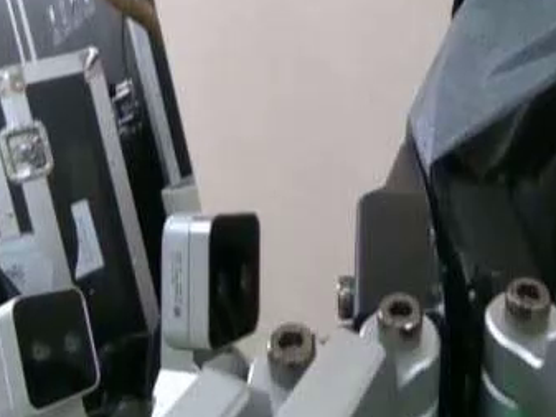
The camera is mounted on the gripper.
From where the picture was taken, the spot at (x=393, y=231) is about 109 millimetres away.
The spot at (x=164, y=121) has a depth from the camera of 1365 millimetres.
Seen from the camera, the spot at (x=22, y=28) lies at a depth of 1932 millimetres.
